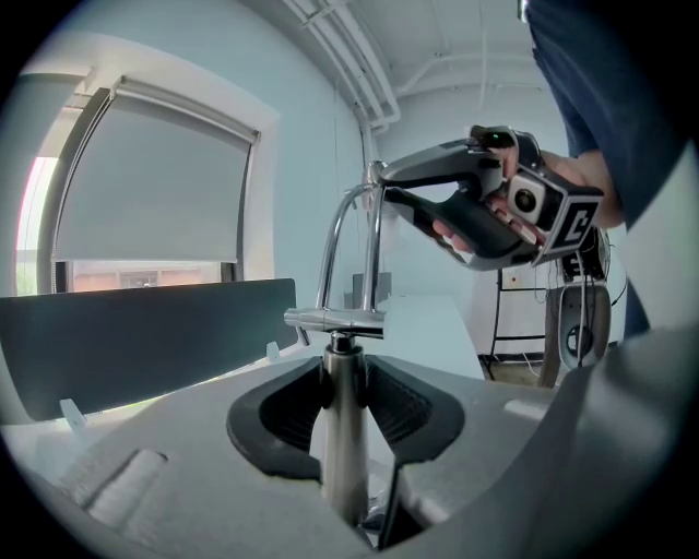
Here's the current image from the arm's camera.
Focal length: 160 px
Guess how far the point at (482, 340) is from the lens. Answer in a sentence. Seen from the camera, the point at (482, 340) lies at a depth of 135.7 cm.
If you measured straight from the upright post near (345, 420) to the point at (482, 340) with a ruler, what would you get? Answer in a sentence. The 3D distance between the upright post near (345, 420) and the point at (482, 340) comes to 194.4 cm.
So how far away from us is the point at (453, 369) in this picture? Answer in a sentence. Seen from the camera, the point at (453, 369) lies at a depth of 37.2 cm.
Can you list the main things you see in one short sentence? I see a shiny metal stand, a hand-held gripper with a camera on it, a person's arm, a dark divider panel and a window with a blind.
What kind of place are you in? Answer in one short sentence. I'm in an indoor room with pale walls, a window and exposed pipes along the ceiling.
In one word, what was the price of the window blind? Unknown
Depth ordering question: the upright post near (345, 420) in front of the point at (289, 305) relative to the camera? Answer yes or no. Yes.
